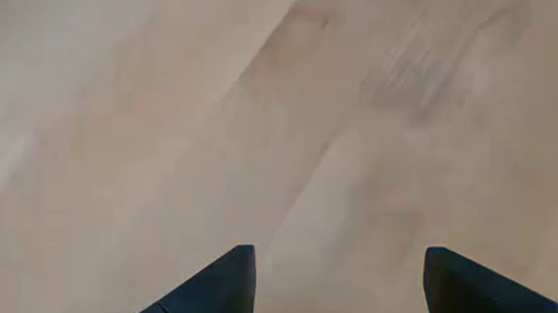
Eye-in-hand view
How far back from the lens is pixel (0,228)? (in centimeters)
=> 16.9 cm
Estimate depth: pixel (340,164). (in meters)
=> 0.184 m
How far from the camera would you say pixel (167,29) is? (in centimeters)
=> 20.0 cm
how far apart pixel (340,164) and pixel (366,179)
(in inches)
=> 0.5 in
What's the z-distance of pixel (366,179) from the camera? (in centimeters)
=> 18.2 cm
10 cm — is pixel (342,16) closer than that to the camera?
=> no
